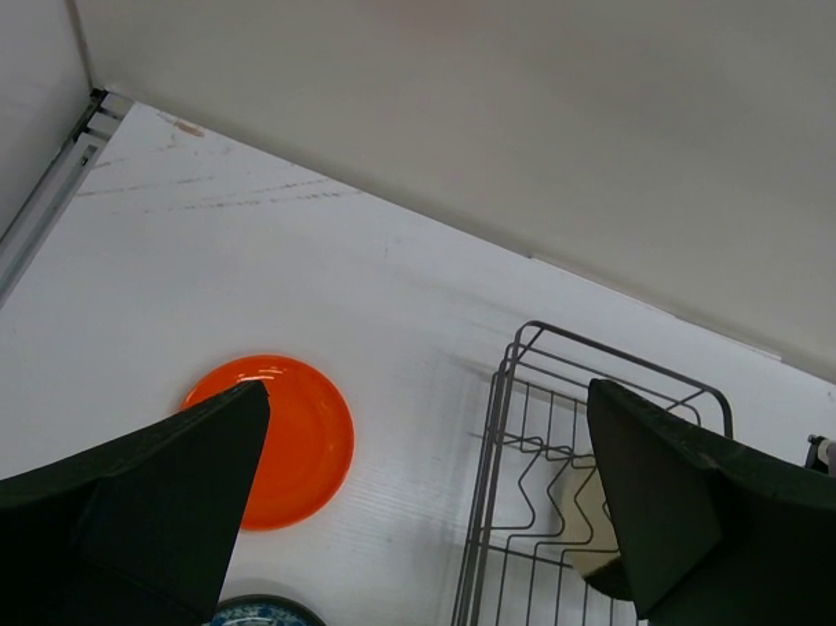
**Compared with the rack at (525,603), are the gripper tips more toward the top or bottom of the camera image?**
top

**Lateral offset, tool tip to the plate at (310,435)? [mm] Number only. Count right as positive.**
-115

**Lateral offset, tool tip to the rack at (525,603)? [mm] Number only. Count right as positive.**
83

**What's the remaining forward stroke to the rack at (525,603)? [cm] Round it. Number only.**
4

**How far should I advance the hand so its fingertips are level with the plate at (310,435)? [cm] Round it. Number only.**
15

